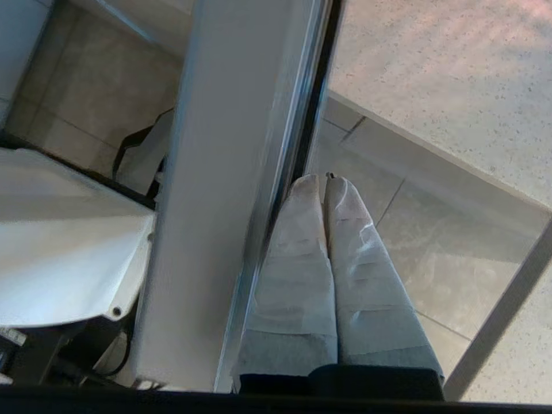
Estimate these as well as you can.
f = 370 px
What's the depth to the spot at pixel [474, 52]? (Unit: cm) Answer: 35.5 centimetres
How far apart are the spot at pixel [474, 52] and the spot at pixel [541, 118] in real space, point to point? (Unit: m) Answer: 0.095 metres
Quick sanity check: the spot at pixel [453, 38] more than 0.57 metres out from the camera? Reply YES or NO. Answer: NO
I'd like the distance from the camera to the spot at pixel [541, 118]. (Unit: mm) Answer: 359 millimetres
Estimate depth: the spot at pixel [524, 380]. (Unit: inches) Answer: 15.6 inches
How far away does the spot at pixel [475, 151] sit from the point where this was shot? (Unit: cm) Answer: 36.9 centimetres
